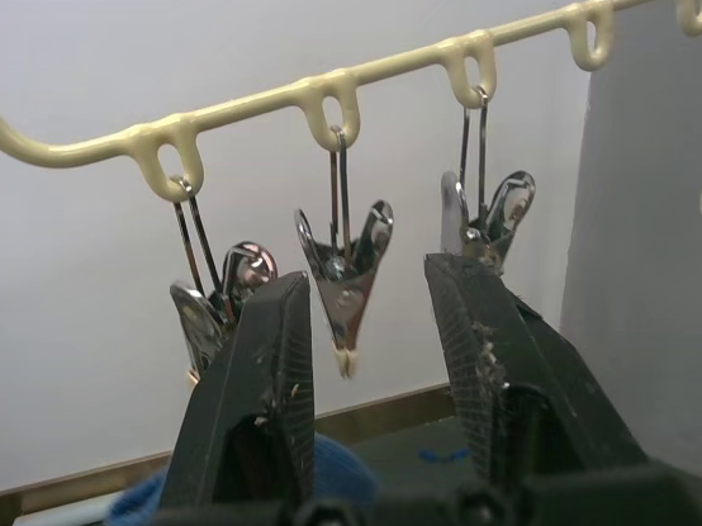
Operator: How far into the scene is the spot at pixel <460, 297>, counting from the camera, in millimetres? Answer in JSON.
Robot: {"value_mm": 83}
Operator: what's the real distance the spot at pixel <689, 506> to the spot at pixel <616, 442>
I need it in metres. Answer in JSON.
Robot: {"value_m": 0.013}
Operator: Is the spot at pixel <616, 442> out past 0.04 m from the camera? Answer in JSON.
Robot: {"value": true}
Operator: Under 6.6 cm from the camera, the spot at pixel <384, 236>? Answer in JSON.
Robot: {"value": false}
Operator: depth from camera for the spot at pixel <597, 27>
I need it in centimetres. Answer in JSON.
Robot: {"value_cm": 19.8}
